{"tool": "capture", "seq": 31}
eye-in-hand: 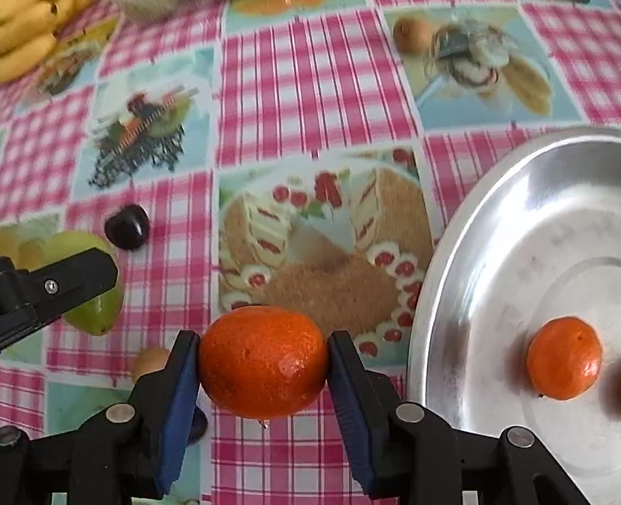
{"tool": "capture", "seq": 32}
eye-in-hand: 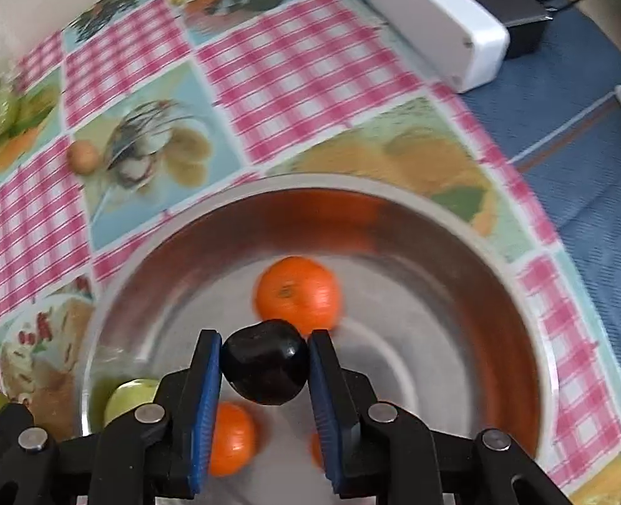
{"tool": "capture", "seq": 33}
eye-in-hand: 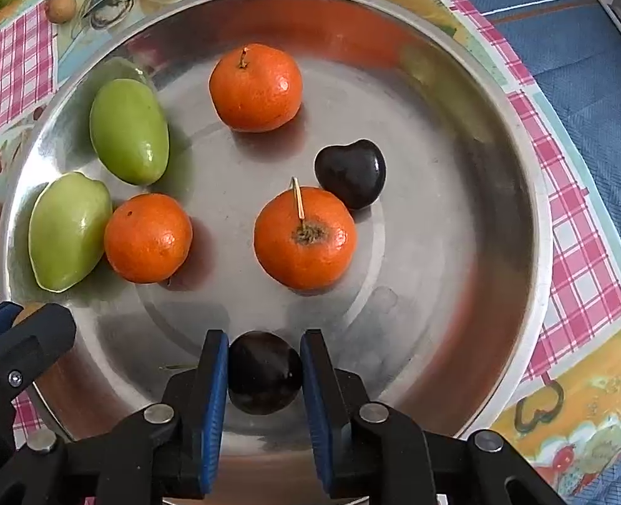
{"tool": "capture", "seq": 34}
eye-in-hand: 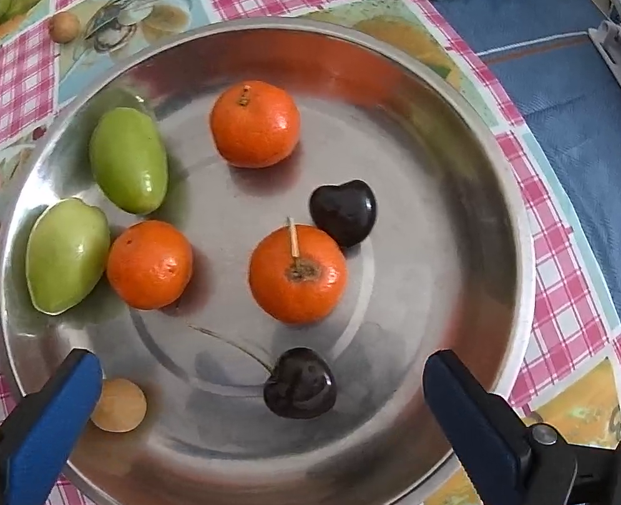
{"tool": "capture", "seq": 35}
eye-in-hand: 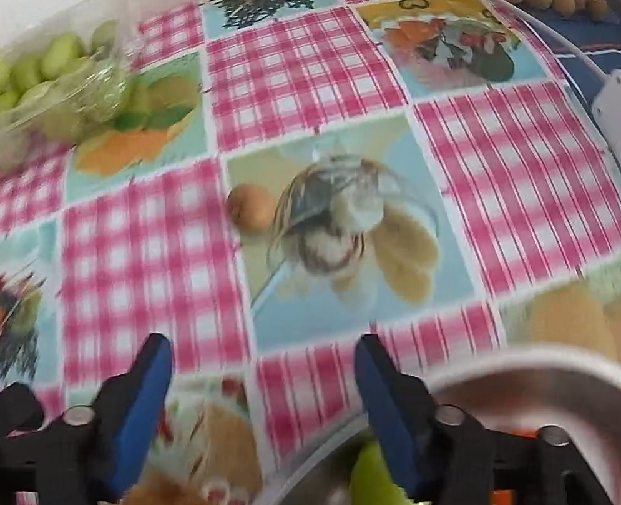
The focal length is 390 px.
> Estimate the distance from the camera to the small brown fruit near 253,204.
From where the picture was taken, the small brown fruit near 253,204 is about 0.189m away.
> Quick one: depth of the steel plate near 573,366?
The camera is separated from the steel plate near 573,366 by 0.134m.
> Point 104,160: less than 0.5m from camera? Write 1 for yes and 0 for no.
1
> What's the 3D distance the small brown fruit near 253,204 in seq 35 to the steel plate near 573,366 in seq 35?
The straight-line distance between the small brown fruit near 253,204 in seq 35 and the steel plate near 573,366 in seq 35 is 0.173m.
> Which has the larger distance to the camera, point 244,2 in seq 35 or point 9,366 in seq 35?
When point 244,2 in seq 35 and point 9,366 in seq 35 are compared by camera distance, the farther is point 244,2 in seq 35.
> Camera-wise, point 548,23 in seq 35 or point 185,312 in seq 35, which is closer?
Checking point 548,23 in seq 35 against point 185,312 in seq 35, the one with less depth is point 185,312 in seq 35.
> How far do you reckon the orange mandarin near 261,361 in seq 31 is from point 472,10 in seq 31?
The distance separating the orange mandarin near 261,361 in seq 31 and point 472,10 in seq 31 is roughly 0.286m.
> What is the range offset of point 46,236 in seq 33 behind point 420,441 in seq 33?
Along the depth axis, point 46,236 in seq 33 lies beyond point 420,441 in seq 33 by 0.063m.
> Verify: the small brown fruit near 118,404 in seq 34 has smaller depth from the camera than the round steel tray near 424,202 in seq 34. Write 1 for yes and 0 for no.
1
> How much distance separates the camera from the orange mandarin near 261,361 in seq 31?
The camera is separated from the orange mandarin near 261,361 in seq 31 by 0.102m.
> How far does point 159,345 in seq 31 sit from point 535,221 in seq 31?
The vector from point 535,221 in seq 31 to point 159,345 in seq 31 has a length of 0.211m.
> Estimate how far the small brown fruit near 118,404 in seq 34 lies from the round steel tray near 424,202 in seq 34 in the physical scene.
Taking depth into account, the round steel tray near 424,202 in seq 34 and the small brown fruit near 118,404 in seq 34 are 0.157m apart.
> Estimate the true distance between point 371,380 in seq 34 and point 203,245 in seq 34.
From point 371,380 in seq 34 to point 203,245 in seq 34 it is 0.095m.
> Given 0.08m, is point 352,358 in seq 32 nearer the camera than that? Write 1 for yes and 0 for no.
0
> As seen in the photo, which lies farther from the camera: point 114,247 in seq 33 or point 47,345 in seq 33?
Looking at point 114,247 in seq 33 and point 47,345 in seq 33, the one further back is point 114,247 in seq 33.
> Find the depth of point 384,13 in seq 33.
The distance between the lens and point 384,13 in seq 33 is 0.143m.
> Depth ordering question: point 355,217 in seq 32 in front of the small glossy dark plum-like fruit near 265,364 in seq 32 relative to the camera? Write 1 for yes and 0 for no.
0
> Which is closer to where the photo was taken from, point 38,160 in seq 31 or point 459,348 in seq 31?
For point 38,160 in seq 31 versus point 459,348 in seq 31, closer to the camera is point 459,348 in seq 31.
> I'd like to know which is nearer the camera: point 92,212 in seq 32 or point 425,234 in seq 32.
Comparing point 92,212 in seq 32 and point 425,234 in seq 32, the smaller distance from the camera belongs to point 425,234 in seq 32.
